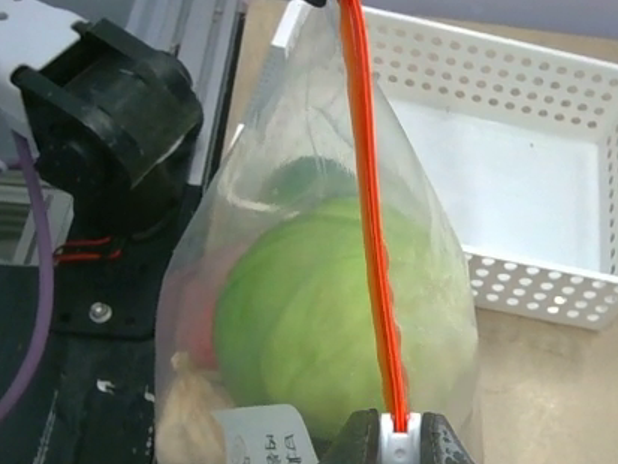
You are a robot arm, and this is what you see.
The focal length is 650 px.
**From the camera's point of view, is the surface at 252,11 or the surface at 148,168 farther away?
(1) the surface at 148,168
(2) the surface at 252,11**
2

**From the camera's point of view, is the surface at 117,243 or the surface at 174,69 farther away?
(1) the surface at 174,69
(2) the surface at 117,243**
2

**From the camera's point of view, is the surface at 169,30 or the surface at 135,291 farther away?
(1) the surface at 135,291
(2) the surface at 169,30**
2

